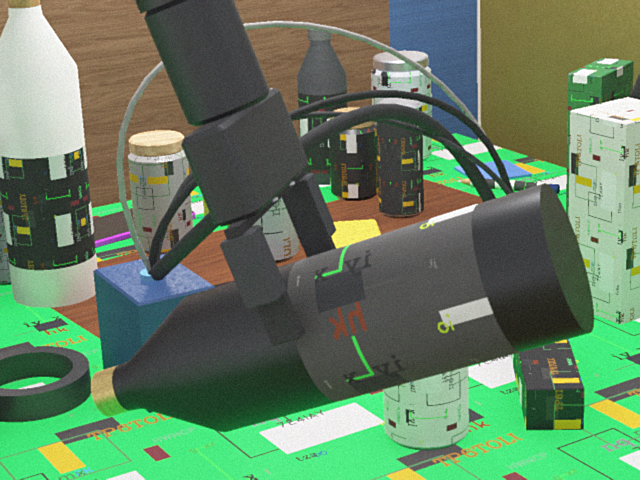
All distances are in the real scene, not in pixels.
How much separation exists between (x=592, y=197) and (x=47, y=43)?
0.536m

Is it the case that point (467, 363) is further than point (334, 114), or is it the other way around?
point (334, 114)

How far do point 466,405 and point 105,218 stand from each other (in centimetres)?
69.0

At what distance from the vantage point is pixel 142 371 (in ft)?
2.760

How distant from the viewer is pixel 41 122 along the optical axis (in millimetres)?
1317

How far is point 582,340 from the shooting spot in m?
1.242

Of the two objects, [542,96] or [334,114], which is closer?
[334,114]

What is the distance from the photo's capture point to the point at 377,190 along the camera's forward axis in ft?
5.505

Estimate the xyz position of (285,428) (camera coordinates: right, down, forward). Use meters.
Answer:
(-0.028, 0.151, 1.100)

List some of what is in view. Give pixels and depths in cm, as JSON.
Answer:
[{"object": "jar", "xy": [354, 162], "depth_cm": 165.0}, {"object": "bottle", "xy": [368, 318], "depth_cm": 76.8}]

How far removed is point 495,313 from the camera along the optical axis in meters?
0.746

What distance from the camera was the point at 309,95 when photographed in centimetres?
171.1

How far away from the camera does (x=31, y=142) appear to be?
1.321m

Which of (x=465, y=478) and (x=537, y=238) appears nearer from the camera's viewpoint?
(x=537, y=238)

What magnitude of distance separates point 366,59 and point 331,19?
0.294 feet

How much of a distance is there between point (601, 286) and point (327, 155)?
539 millimetres

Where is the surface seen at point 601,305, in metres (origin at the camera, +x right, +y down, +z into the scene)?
(0.264, 0.061, 1.285)

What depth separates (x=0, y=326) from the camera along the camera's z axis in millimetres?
1335
